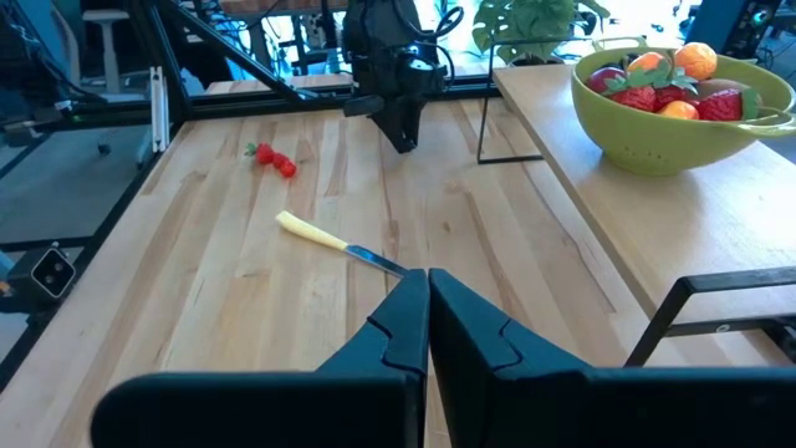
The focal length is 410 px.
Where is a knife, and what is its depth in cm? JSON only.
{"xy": [300, 228], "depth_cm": 51.1}
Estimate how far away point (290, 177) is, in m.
0.614
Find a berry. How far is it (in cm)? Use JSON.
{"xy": [637, 97], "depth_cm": 29.8}
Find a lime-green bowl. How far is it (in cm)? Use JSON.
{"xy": [656, 144], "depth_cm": 29.2}
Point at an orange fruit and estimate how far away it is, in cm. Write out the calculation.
Pixel: (694, 56)
Endpoints: (683, 47), (712, 73)
Apparent span = sqrt((712 - 683)^2 + (73 - 47)^2) = 39 px
Actual span: about 2.8 cm
Distance from the camera = focal length * actual span / apparent span = 410 * 2.8 / 39 = 29.4 cm
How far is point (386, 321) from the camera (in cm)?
7.4
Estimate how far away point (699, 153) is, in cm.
28.3
